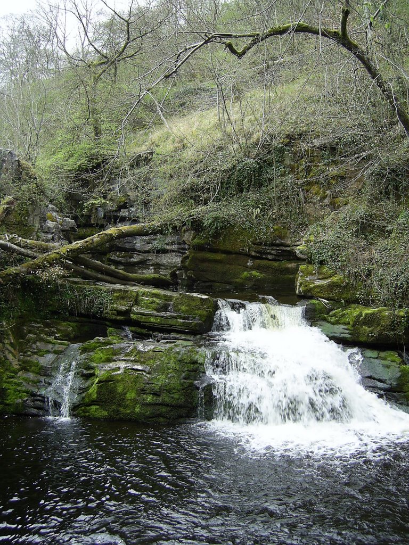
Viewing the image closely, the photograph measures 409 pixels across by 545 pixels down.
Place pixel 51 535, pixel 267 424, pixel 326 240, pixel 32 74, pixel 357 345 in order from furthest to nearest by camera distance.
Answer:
pixel 32 74
pixel 326 240
pixel 357 345
pixel 267 424
pixel 51 535

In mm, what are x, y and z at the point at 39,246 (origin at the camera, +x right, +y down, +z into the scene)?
(-3683, -589, 8562)

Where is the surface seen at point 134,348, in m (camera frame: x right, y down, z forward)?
(-1.32, 1.44, 7.20)

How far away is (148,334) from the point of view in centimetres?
835

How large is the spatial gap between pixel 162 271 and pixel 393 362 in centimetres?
759

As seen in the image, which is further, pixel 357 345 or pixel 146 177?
pixel 146 177

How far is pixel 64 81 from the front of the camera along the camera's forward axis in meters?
15.1

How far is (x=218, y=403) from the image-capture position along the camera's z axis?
21.3 feet

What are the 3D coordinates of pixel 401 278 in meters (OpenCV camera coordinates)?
(3.84, 0.12, 7.48)

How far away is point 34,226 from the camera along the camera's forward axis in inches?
376

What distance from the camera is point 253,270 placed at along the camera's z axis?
1093 centimetres

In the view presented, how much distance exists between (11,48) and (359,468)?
18.4 meters

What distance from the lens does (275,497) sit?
4172mm

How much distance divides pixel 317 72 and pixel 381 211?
460 cm

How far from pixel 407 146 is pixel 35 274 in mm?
9029

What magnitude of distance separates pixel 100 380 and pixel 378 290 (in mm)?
5666

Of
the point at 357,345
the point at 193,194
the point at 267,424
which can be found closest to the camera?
the point at 267,424

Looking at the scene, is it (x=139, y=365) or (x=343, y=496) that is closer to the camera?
(x=343, y=496)

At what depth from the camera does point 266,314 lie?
338 inches

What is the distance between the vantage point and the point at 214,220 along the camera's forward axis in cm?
1138

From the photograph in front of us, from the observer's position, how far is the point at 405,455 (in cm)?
504

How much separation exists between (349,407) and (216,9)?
7125mm

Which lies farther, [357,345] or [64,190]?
[64,190]
